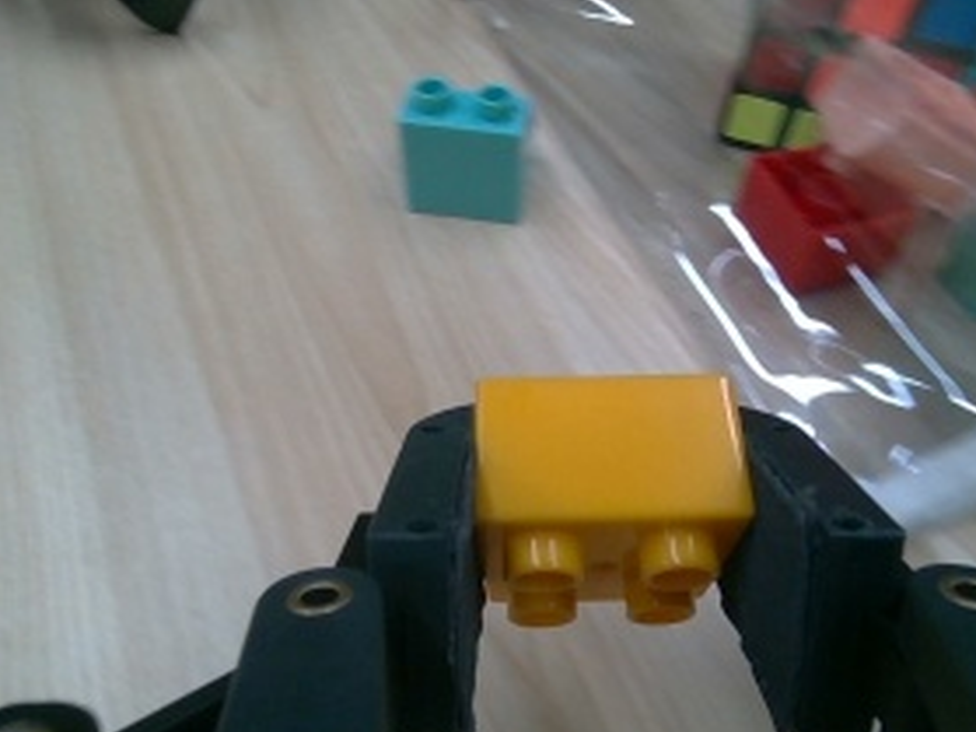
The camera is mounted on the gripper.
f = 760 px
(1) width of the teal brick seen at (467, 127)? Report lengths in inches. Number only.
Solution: 1.2
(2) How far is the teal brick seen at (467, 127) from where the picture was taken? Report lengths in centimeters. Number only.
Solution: 18.7
